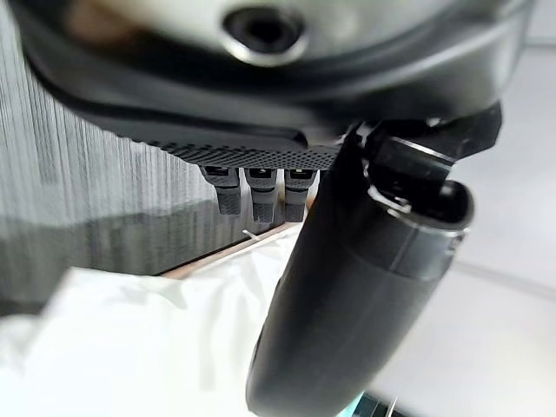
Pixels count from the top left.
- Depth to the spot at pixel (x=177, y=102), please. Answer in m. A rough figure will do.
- 0.05 metres or so.
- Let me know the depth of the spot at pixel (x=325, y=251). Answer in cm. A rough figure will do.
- Close to 6 centimetres.
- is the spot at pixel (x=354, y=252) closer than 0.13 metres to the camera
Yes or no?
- Yes.
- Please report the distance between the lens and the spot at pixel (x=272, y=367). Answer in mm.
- It's about 84 millimetres away.
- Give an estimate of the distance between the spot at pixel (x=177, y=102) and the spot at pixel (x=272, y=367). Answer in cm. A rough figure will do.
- Around 8 centimetres.
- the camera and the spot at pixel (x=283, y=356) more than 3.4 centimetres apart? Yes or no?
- Yes.
